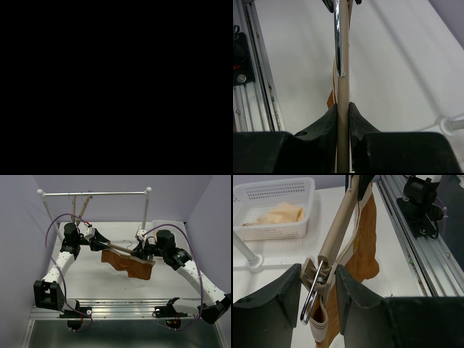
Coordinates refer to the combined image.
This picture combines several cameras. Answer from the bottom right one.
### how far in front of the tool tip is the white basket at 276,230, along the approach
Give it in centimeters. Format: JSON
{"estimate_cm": 31}

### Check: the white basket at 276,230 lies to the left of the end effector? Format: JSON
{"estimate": true}

